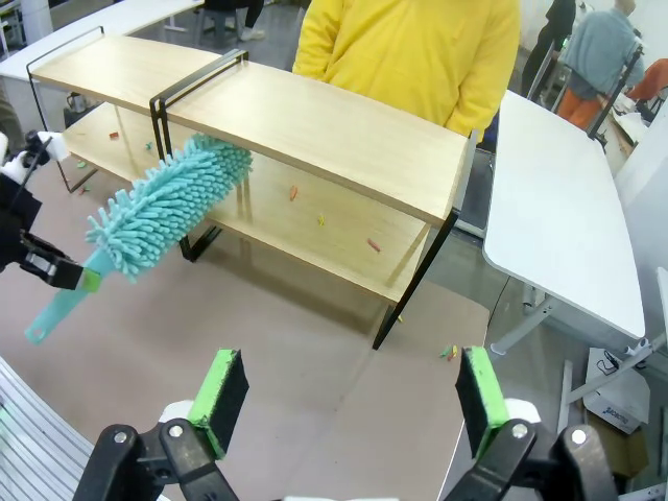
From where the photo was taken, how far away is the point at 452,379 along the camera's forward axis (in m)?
0.618

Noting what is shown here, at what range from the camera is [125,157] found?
0.675m

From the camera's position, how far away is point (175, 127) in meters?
0.741

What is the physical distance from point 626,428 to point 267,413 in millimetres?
1837

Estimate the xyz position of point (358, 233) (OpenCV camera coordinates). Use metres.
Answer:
(0.032, -0.042, 0.628)

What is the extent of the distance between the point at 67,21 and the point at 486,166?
4178 millimetres

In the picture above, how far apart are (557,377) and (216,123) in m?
1.720

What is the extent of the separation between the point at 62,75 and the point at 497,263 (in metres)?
1.000

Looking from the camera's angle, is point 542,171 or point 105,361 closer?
point 105,361

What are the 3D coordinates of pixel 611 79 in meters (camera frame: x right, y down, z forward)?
(1.869, -1.226, 1.916)

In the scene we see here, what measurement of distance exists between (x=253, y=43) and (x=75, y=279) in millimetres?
3171

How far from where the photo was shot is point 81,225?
0.729 meters

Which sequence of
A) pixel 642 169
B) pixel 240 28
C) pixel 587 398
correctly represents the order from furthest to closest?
pixel 240 28 > pixel 587 398 > pixel 642 169

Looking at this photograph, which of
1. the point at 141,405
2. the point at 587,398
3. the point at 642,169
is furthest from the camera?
the point at 587,398

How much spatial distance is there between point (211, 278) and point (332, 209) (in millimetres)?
265

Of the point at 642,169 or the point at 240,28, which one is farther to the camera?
the point at 240,28

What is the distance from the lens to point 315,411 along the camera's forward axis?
0.556m

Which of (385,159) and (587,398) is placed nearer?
(385,159)

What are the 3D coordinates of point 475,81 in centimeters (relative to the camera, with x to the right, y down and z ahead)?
(26.5, -34.3, 65.1)

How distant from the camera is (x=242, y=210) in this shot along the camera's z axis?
0.621m

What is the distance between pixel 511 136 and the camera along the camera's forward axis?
1.272 m

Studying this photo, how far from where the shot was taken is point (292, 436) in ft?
1.720

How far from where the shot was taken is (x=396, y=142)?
0.477 m
